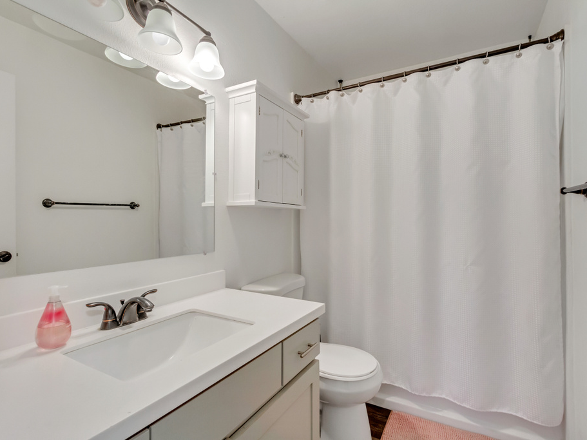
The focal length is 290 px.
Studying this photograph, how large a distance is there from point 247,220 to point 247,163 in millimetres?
345

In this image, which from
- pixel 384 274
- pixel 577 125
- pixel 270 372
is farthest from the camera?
pixel 384 274

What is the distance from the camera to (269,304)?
1137mm

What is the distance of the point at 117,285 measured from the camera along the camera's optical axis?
1036mm

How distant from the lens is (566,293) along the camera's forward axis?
1.38 m

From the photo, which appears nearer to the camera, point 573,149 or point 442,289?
point 573,149

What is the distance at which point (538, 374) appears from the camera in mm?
1391

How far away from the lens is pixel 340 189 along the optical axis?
1902 millimetres

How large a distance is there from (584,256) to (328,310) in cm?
130

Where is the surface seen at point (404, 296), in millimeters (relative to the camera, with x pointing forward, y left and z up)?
(1694, -646, -441)

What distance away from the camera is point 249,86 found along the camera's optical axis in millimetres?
1421

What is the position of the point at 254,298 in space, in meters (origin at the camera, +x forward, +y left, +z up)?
(1.23, 0.16, -0.33)

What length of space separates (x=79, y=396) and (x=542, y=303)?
1789mm

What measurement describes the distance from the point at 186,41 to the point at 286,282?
1.27 meters

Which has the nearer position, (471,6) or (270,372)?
(270,372)

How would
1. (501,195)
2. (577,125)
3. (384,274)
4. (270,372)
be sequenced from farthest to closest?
(384,274), (501,195), (577,125), (270,372)

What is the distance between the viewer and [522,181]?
1425 mm

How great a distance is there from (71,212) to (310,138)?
1.45 meters

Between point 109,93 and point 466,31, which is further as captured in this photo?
point 466,31

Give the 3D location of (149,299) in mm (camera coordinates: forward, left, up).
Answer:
(1126, 539, -301)

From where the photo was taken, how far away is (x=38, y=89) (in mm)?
852

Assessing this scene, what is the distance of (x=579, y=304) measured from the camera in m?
1.24

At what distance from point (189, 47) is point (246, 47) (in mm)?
427
